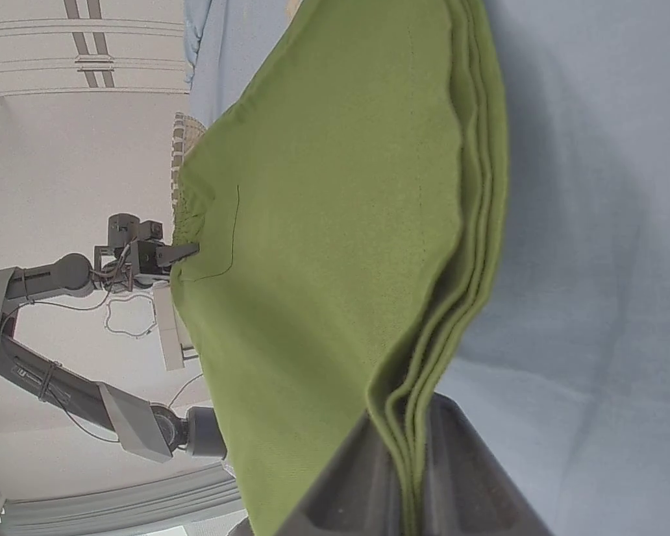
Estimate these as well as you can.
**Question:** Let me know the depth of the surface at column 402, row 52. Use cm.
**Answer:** ~11.6 cm

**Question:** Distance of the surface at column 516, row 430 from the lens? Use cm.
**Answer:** ~10.4 cm

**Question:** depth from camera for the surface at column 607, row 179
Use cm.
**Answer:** ~6.6 cm

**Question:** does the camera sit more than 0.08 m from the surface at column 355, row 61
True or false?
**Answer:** true

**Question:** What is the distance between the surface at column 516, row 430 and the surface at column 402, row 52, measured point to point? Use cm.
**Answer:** ~15.1 cm

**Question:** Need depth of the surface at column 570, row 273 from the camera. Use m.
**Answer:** ~0.080 m

